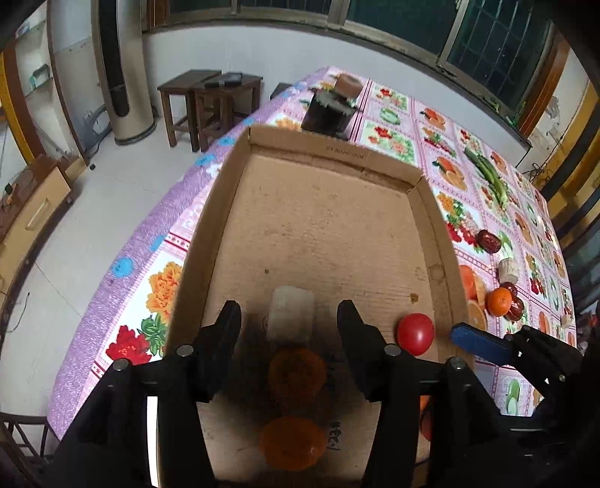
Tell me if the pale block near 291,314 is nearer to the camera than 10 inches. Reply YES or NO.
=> YES
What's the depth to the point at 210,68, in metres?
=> The range from the camera to the point at 210,68 is 1.170 metres.
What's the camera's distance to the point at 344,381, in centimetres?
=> The point at 344,381 sits 13.4 centimetres from the camera.
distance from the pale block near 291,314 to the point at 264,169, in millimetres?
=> The straight-line distance between the pale block near 291,314 and the point at 264,169 is 153 millimetres.
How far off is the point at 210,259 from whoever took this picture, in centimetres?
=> The distance from the camera to the point at 210,259 is 15.5 centimetres.
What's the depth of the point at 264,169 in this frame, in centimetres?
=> The distance between the lens and the point at 264,169 is 22.4 centimetres.
